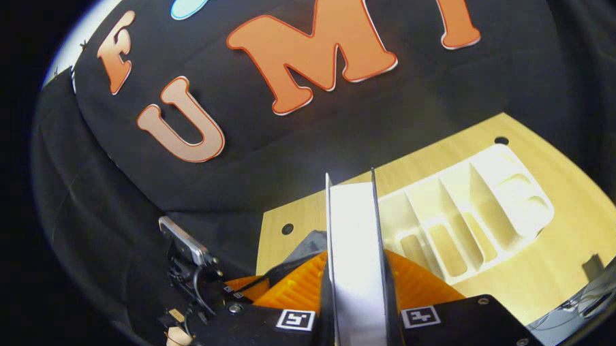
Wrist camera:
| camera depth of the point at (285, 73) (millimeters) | 557 |
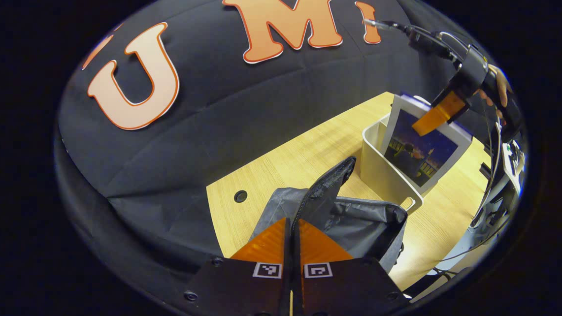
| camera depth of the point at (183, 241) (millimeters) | 604 |
